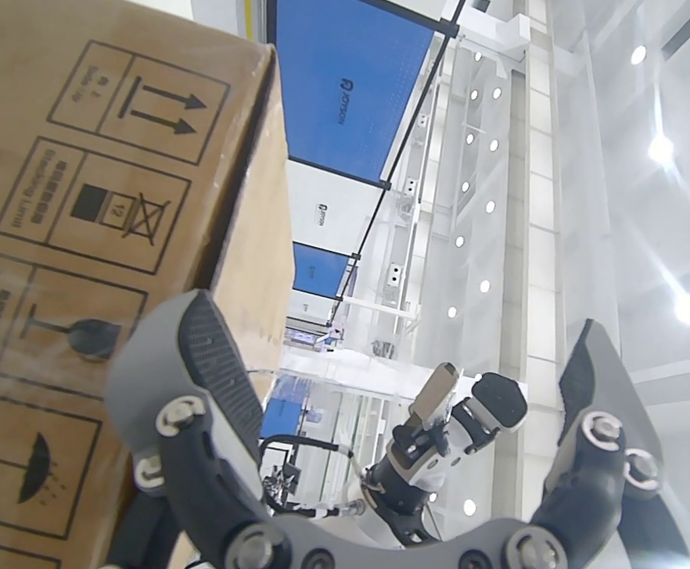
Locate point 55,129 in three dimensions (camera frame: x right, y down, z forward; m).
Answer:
(-0.091, -0.049, 0.128)

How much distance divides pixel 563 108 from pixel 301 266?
4972 millimetres

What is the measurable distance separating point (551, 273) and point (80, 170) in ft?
19.88

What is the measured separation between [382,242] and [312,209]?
3.52 m

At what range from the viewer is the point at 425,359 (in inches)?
265.58

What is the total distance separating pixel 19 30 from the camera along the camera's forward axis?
135 millimetres

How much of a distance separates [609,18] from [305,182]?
5312 mm

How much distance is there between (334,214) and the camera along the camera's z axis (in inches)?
149.07

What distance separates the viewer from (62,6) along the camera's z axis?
0.453 feet

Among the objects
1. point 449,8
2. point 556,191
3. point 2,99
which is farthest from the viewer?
point 556,191

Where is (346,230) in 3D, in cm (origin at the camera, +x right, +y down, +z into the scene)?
(3.4, -55.7, 397.6)

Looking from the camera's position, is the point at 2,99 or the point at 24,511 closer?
the point at 24,511

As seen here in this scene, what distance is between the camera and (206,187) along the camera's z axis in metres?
0.13

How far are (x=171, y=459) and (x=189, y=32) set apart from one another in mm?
142

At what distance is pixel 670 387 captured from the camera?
3.49 meters

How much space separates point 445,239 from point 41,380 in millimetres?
7543

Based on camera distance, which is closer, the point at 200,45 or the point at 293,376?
the point at 200,45

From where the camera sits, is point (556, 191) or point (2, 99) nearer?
point (2, 99)

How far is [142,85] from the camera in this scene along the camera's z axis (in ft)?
0.44

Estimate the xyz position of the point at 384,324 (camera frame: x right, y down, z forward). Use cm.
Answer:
(76.6, 76.6, 706.0)

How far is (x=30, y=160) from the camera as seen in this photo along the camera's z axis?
0.12 m

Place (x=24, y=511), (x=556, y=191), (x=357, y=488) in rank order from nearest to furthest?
(x=24, y=511) < (x=357, y=488) < (x=556, y=191)

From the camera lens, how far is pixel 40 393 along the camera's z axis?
0.361 ft
